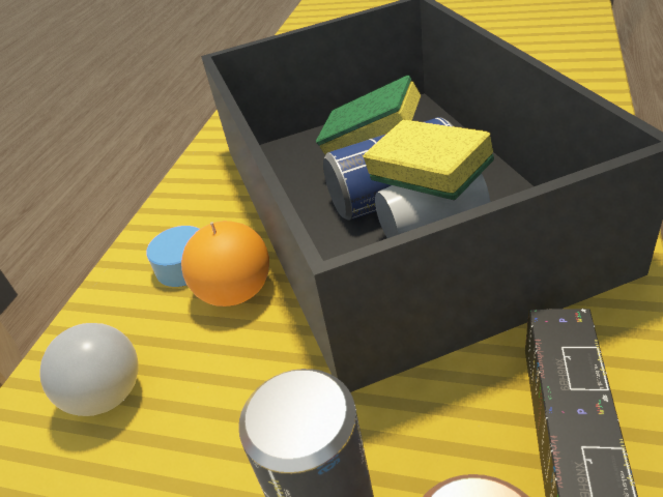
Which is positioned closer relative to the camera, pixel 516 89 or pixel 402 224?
pixel 402 224

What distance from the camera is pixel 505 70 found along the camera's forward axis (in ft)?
1.818

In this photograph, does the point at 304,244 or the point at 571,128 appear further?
the point at 571,128

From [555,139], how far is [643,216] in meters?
0.116

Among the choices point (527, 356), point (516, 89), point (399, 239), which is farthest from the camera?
point (516, 89)

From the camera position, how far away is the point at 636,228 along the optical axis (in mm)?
432

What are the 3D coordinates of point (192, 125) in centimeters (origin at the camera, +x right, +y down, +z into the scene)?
(-64.5, -56.8, 277.9)

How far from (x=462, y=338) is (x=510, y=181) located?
212 mm

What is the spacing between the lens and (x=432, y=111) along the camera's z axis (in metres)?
0.710

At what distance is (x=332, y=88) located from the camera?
0.699 metres

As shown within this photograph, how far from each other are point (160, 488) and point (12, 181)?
261.3cm

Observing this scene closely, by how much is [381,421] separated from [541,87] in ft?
1.015

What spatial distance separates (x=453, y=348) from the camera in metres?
0.442

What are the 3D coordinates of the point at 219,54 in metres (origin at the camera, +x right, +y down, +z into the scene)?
(-0.118, -0.204, 0.631)

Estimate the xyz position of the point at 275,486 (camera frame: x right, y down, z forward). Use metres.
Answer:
(-0.025, 0.103, 0.261)

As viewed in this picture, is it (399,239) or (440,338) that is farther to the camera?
(440,338)

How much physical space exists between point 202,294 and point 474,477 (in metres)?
0.303

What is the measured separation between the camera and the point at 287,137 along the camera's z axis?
714mm

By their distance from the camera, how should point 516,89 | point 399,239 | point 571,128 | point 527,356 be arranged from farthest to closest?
point 516,89 → point 571,128 → point 527,356 → point 399,239

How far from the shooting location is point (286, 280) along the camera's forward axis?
530 millimetres

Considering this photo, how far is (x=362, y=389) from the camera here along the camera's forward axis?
0.431 meters

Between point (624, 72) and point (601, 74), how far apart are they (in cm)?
2.5

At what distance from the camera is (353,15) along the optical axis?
0.660 metres
